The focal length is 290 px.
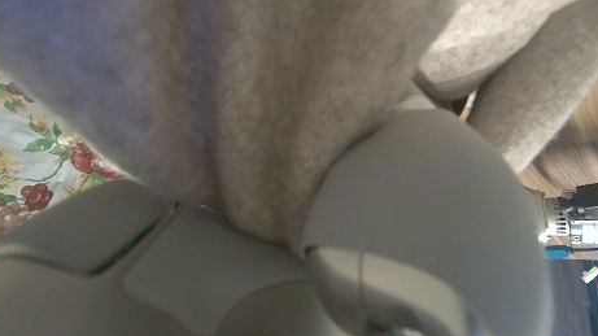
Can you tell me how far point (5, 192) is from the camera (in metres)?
0.51

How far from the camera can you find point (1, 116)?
52.3cm

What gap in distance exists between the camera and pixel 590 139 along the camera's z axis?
31.7 centimetres

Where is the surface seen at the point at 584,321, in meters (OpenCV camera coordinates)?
(1.463, 0.722, 1.403)

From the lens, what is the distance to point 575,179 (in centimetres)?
39.0

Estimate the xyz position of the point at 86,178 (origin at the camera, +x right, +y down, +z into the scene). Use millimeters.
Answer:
(-387, 16, 555)

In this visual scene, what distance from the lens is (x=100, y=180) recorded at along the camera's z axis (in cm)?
56.2

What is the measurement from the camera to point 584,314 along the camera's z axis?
1414 mm

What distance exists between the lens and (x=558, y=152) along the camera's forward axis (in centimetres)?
35.3

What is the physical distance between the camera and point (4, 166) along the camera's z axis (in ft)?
1.69
